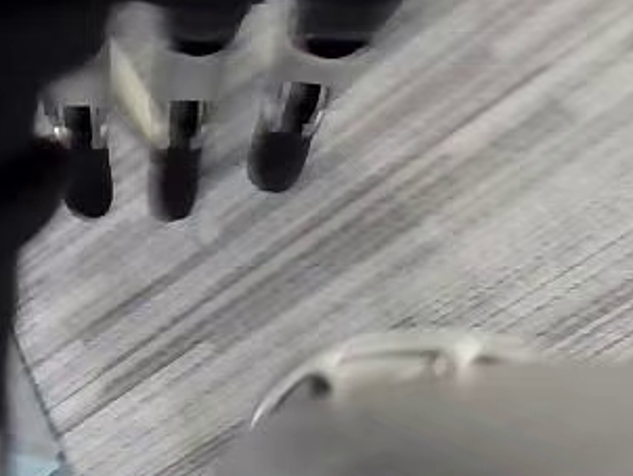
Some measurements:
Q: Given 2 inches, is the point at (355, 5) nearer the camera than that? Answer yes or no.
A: no
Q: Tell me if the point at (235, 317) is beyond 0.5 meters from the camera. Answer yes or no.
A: yes
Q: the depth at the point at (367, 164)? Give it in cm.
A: 70.4 centimeters.
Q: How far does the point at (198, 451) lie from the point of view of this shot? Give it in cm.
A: 62.6 centimeters from the camera.
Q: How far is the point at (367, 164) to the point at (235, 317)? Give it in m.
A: About 0.215 meters.
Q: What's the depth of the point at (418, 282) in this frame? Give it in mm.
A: Somewhere near 642 millimeters.
